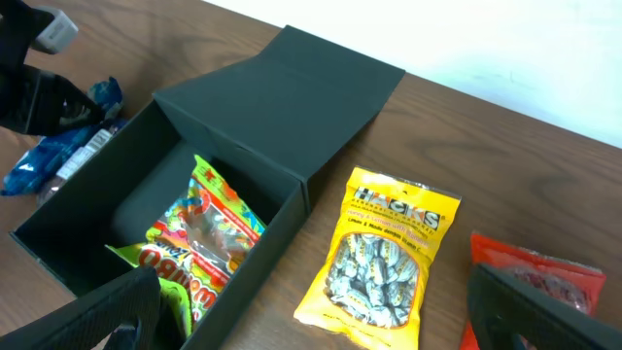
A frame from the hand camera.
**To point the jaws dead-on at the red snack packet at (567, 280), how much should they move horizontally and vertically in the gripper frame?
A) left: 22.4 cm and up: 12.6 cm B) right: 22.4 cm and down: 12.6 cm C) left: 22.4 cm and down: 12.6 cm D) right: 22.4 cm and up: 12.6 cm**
B

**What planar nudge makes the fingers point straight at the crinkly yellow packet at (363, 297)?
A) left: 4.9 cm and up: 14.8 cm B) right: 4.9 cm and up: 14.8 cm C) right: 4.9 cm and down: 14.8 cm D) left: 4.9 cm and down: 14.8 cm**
C

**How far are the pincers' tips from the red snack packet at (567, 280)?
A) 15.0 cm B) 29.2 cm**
B

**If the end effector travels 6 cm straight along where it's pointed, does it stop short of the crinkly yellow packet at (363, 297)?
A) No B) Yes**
B

